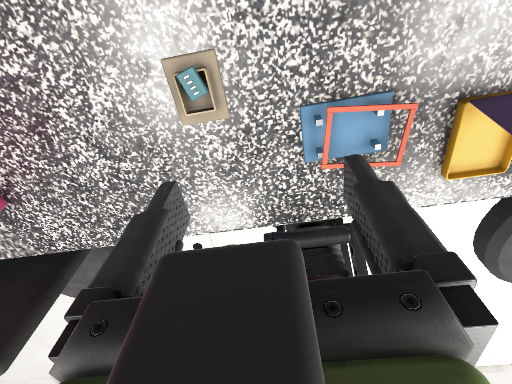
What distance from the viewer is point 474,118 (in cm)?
42.5

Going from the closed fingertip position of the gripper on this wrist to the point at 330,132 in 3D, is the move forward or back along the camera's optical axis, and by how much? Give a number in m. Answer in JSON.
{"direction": "forward", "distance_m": 0.250}

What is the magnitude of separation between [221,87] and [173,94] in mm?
74

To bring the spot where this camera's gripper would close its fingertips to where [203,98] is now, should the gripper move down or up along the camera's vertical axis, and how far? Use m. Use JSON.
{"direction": "up", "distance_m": 0.141}

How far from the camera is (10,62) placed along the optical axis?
15.34 inches

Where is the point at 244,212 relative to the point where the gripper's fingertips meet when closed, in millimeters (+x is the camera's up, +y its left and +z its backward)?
(-44, 26, -384)

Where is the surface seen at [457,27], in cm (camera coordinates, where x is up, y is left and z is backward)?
(22.1, -27.0, -35.8)

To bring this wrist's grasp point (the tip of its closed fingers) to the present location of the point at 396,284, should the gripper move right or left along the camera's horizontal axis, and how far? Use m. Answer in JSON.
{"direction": "right", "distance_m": 0.032}

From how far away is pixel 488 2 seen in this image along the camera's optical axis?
0.34 m

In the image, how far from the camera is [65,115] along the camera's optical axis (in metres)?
0.43

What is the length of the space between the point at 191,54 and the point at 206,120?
0.312 feet

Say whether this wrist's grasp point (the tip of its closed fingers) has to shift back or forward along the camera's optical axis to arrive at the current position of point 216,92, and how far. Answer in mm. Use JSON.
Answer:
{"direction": "forward", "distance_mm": 244}

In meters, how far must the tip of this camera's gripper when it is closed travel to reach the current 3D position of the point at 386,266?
0.08

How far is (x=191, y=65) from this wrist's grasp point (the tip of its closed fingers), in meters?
0.30

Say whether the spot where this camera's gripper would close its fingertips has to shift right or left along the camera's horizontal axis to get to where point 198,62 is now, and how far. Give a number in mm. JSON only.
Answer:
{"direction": "left", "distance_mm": 85}

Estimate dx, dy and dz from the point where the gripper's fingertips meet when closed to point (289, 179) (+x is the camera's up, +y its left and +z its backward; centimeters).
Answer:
(2.1, -5.9, -33.9)

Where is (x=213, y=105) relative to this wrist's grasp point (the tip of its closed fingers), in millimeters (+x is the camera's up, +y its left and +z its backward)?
(127, 66, -240)

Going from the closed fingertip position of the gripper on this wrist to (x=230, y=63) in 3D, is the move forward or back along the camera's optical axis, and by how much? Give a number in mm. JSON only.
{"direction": "forward", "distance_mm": 228}

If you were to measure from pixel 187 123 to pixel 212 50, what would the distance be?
0.380 feet

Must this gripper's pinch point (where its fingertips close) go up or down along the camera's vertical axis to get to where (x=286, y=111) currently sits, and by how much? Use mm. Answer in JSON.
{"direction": "up", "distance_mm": 126}
